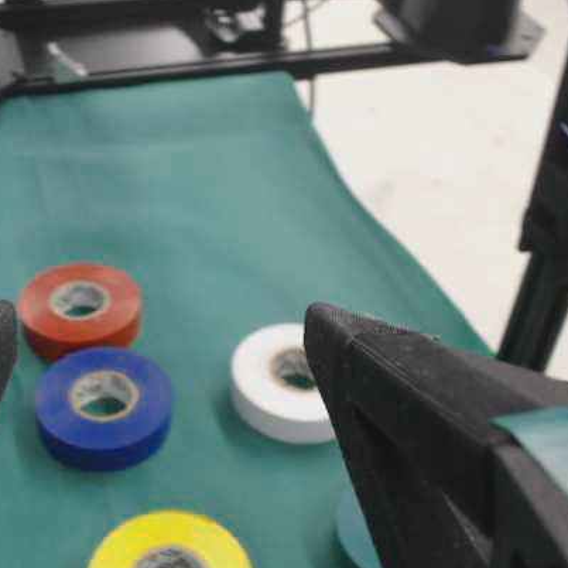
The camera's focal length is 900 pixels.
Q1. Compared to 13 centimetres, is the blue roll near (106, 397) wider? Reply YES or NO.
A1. NO

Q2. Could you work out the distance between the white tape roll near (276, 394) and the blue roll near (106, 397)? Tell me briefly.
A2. The distance is about 9.5 centimetres.

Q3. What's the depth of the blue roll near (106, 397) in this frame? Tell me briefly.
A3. It's 50.9 centimetres away.

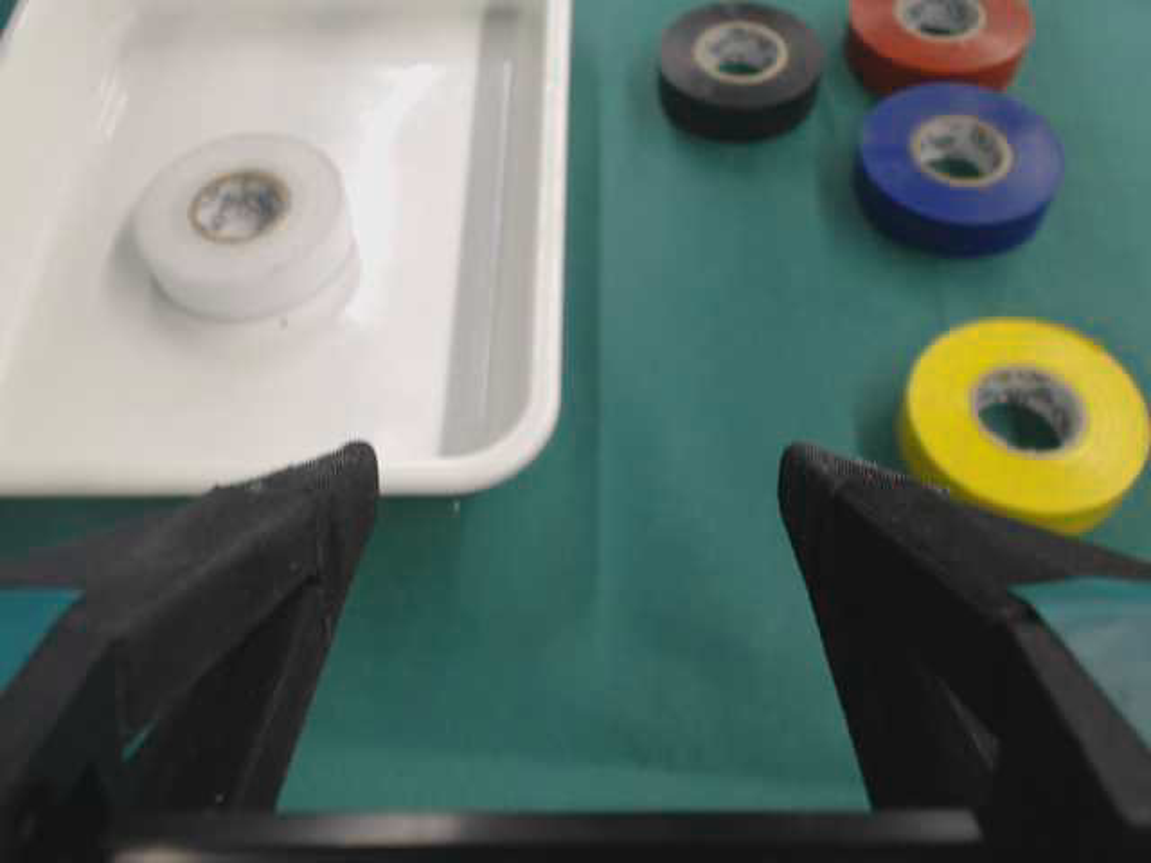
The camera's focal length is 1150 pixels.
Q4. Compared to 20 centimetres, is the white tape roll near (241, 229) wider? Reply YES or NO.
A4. NO

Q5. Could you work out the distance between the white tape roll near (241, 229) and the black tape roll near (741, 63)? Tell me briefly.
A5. The distance is about 21.3 centimetres.

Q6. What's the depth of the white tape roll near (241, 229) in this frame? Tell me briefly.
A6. It's 42.8 centimetres away.

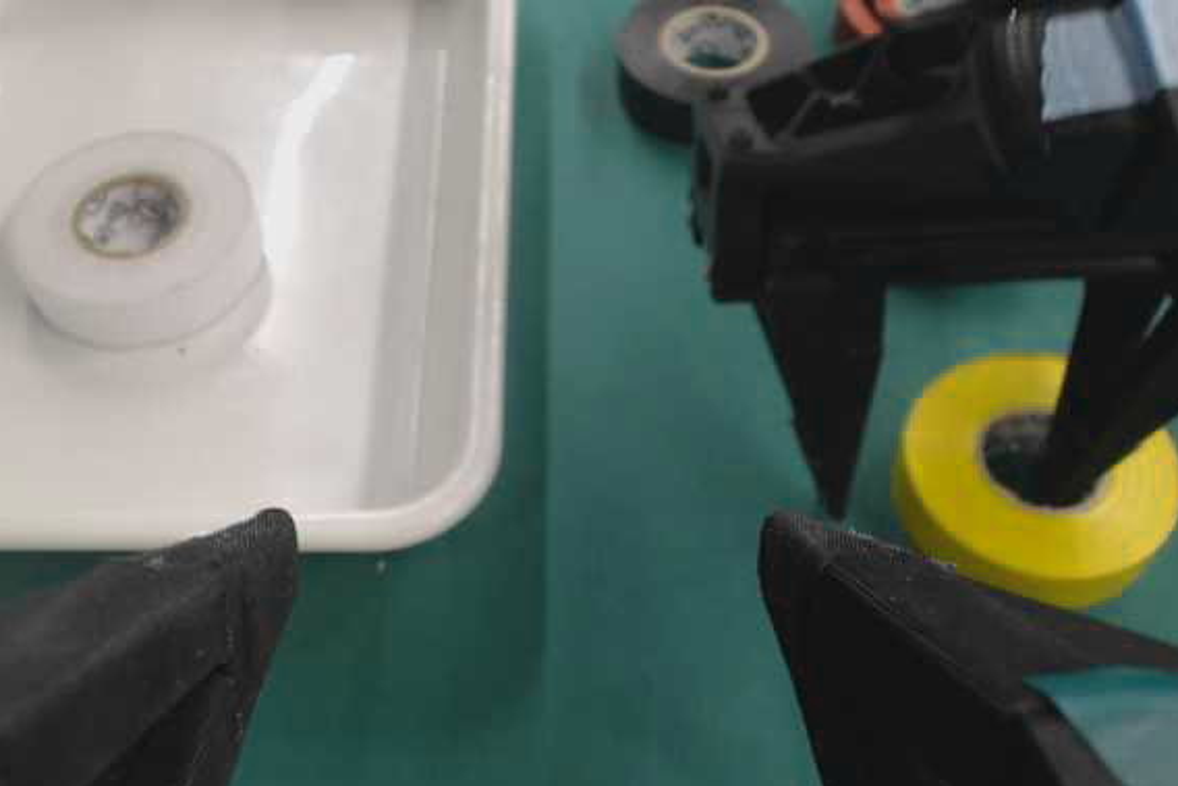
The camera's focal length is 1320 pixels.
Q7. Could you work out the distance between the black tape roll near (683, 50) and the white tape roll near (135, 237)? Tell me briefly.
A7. The distance is about 19.9 centimetres.

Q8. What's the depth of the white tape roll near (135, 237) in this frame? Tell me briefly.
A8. It's 42.0 centimetres away.

